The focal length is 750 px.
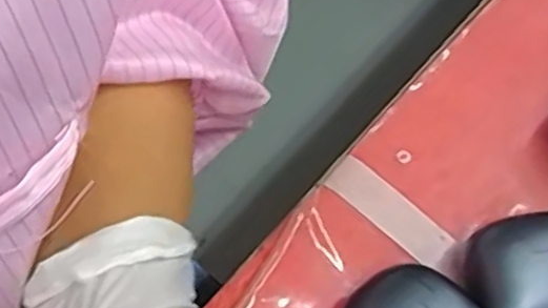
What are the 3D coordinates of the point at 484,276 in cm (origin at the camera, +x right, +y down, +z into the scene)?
(8.1, 4.9, 31.3)

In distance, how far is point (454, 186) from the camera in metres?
0.352

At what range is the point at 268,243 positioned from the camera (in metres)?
0.326

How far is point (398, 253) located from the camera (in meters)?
0.331

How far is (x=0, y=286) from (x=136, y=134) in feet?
0.217

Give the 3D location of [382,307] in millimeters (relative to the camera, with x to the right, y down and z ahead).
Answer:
(40, 59, 295)

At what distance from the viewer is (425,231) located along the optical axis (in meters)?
0.338

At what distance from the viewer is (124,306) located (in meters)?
0.186

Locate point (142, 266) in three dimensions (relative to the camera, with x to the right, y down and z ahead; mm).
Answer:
(-35, 30, 196)

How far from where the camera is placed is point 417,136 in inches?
14.33

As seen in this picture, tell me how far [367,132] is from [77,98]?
0.660ft

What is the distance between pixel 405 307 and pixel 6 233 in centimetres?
16.1

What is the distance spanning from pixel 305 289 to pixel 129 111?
0.121 m

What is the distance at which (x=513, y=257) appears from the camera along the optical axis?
30.8 centimetres

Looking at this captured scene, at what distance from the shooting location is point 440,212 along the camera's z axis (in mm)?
343

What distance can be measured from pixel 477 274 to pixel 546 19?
0.510 feet

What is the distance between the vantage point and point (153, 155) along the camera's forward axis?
23.7 cm

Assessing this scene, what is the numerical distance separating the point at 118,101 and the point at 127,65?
1.1cm
